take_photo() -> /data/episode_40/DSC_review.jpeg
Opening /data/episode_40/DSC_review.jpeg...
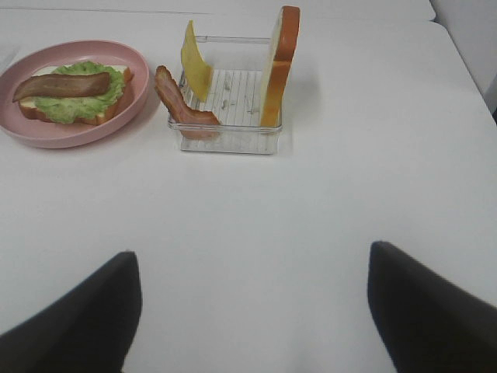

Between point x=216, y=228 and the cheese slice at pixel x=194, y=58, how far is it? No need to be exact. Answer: 25 cm
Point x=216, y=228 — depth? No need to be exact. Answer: 41 cm
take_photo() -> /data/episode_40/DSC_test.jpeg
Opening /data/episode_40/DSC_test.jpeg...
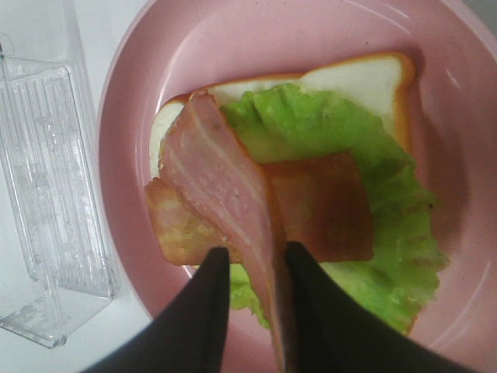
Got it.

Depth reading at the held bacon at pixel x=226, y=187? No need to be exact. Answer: 13 cm
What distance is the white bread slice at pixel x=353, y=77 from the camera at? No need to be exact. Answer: 14 cm
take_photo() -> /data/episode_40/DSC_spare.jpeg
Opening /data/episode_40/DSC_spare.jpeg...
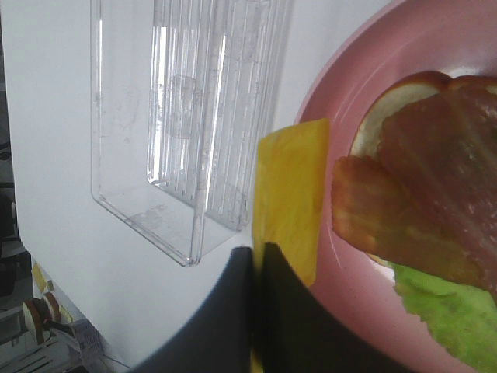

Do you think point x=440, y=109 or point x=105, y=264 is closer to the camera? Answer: point x=440, y=109
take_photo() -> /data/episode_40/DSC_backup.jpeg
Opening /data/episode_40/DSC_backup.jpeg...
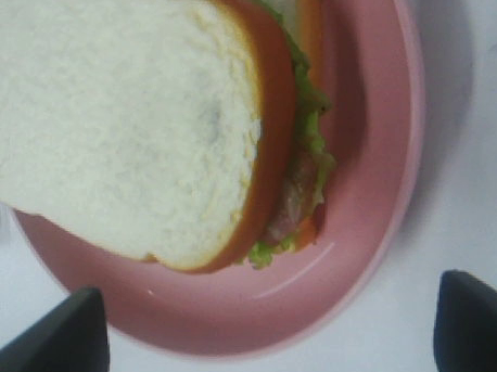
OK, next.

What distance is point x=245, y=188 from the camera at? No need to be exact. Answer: 17 cm
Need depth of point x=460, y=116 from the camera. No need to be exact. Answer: 19 cm
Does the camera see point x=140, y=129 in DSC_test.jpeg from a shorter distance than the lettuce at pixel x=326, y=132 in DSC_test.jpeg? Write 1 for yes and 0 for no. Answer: 0
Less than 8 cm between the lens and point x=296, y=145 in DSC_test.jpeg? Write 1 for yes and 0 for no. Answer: 0
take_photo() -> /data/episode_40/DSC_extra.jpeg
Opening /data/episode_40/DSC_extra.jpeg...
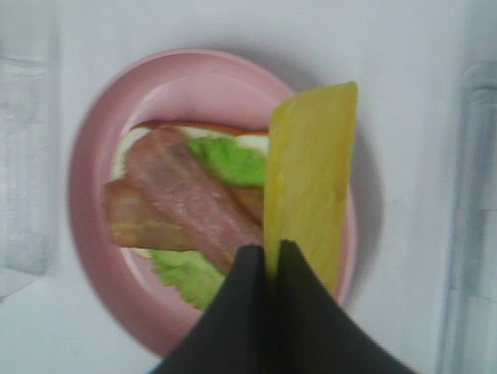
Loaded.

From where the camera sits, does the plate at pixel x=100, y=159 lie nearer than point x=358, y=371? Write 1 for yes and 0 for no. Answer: 0
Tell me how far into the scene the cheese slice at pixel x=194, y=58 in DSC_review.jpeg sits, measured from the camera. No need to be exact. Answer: 53 cm
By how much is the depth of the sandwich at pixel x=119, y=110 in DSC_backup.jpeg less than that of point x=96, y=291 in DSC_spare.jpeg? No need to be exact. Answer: 30 cm
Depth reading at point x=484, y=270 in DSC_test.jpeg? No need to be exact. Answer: 14 cm
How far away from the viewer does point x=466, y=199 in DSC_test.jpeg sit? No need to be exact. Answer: 14 cm
